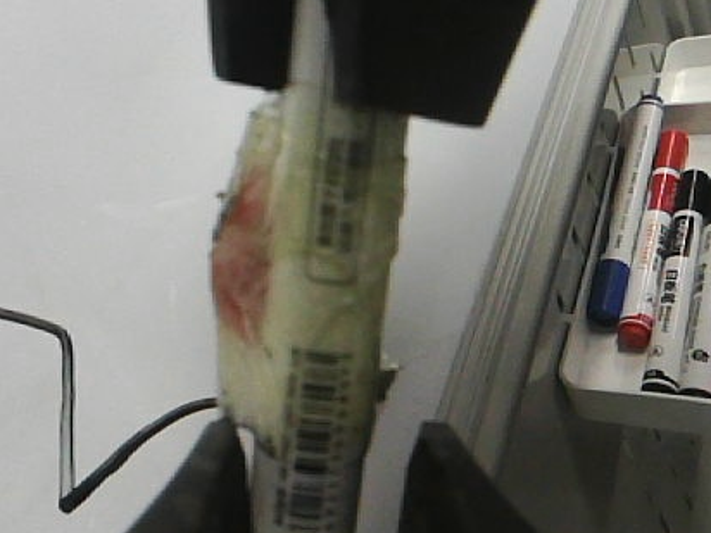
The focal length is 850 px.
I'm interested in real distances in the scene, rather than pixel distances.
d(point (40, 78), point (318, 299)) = 6.5 in
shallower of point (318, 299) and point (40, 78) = Point (318, 299)
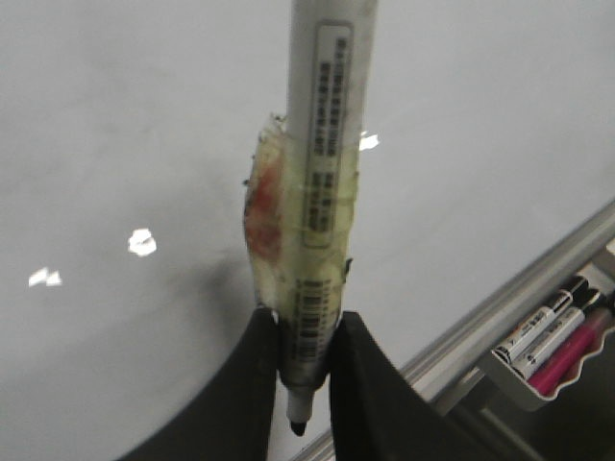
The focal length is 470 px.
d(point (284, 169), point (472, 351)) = 6.1 in
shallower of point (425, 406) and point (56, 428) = Point (425, 406)
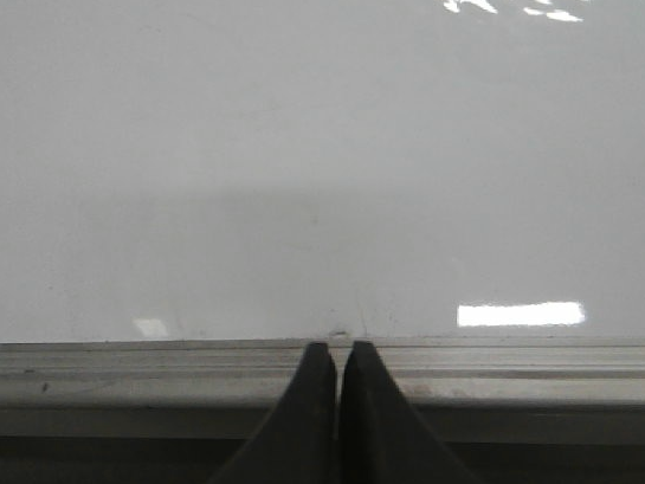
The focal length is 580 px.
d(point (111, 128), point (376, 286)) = 4.3 in
